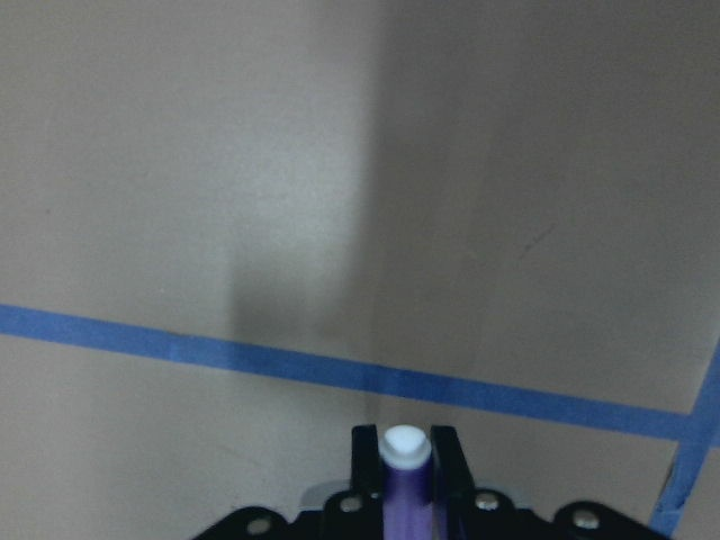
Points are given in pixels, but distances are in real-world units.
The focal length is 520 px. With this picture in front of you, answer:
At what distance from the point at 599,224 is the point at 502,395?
0.061 metres

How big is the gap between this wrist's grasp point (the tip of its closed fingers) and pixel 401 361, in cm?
3.0

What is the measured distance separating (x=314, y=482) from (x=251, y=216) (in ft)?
0.305

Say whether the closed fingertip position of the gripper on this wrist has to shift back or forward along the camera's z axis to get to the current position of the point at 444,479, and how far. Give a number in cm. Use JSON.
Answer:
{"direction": "back", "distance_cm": 4.0}

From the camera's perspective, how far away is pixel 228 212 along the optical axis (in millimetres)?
151

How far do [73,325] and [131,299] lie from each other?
0.068 ft

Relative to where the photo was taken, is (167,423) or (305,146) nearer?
(305,146)

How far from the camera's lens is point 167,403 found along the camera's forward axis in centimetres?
16.9

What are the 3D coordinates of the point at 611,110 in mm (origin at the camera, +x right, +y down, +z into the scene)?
(68, -44, 142)

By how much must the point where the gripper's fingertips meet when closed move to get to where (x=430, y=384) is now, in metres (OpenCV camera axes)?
(0.009, -0.022, 0.006)

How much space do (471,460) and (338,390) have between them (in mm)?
51

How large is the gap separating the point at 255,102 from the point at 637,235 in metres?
0.115

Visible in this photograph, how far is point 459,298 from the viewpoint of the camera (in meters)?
0.158

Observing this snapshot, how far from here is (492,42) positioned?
0.449ft

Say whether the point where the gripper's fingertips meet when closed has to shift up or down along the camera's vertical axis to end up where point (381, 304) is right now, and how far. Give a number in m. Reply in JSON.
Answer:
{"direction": "up", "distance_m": 0.048}

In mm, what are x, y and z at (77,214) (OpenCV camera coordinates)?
(-83, -17, 151)

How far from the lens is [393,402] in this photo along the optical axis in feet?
0.553

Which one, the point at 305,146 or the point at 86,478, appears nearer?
the point at 305,146

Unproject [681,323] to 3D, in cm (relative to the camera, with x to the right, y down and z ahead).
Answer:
(9.8, 1.6, 16.0)

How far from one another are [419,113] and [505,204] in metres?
0.036

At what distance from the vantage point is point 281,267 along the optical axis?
156 mm

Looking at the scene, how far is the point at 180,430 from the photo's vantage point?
17.2cm

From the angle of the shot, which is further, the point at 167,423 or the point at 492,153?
the point at 167,423

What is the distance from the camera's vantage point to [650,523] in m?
0.182

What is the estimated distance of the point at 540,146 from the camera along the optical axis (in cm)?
14.5
